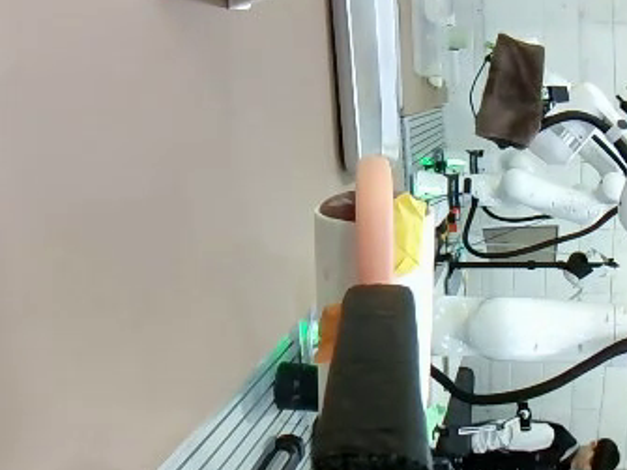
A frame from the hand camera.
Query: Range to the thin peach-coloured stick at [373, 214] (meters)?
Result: 0.192 m
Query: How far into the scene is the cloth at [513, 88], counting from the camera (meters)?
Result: 0.986 m
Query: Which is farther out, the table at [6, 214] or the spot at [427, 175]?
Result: the spot at [427, 175]
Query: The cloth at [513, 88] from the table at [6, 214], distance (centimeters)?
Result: 83.0 cm
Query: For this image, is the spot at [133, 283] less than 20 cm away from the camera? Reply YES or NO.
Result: NO
